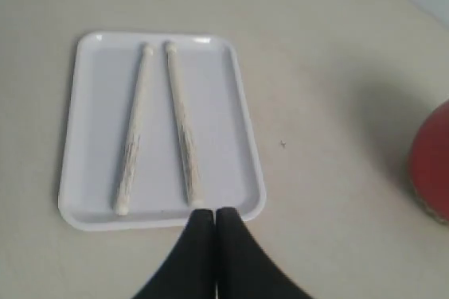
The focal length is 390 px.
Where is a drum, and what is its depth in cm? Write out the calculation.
Position in the image: (441, 162)
Opposite edges: (435, 109), (435, 219)
Size in pixels = 219 - 109 = 110 px
Physical size ~ 10.9 cm
Depth = focal length * physical size / size in pixels = 390 * 10.9 / 110 = 38.6 cm
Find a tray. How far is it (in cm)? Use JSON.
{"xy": [248, 141], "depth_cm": 43.1}
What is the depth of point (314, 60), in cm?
53.1
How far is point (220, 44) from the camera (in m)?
0.517
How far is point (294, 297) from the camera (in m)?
0.072
